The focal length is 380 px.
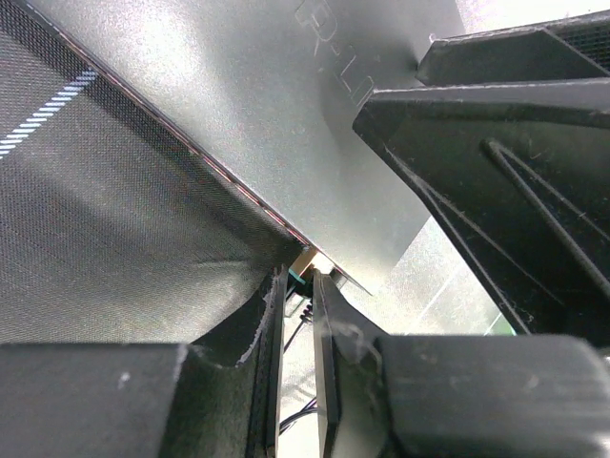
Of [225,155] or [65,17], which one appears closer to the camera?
[65,17]

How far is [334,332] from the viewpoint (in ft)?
0.275

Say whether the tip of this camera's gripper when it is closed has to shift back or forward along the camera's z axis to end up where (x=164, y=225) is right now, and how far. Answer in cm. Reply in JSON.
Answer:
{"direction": "back", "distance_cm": 2.4}

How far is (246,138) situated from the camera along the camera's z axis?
0.104 m

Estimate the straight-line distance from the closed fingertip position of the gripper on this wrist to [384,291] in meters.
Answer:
0.082

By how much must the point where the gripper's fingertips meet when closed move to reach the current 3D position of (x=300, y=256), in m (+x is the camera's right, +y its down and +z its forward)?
(0.001, -0.008, 0.002)

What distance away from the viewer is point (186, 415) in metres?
0.035

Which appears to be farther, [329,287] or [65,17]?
[329,287]

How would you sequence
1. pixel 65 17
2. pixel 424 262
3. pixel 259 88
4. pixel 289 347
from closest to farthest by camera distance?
pixel 65 17
pixel 259 88
pixel 289 347
pixel 424 262

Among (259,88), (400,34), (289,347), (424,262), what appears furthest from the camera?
(424,262)

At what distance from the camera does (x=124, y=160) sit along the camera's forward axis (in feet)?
0.363

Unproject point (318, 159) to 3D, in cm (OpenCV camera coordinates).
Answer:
(0.4, -2.3, 12.2)

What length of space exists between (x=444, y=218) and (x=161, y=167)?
8.6cm

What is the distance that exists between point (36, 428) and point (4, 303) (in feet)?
0.330

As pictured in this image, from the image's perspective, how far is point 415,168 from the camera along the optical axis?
0.099 m

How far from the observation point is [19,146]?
0.095 metres

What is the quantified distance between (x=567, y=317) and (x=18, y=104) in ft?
0.487

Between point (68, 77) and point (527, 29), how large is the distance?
128 mm

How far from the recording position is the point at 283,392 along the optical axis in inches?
7.59

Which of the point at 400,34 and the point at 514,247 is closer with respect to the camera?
the point at 514,247

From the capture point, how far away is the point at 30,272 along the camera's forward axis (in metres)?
0.107

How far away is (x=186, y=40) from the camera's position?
8.7 centimetres

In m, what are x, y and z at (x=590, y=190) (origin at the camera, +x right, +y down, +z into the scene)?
(0.058, -0.008, 0.075)

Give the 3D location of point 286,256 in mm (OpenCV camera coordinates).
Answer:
(-8, 11, 161)

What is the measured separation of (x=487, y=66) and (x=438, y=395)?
0.119 meters

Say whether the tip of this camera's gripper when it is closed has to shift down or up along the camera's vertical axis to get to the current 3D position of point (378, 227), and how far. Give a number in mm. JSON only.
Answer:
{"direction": "up", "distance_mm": 20}
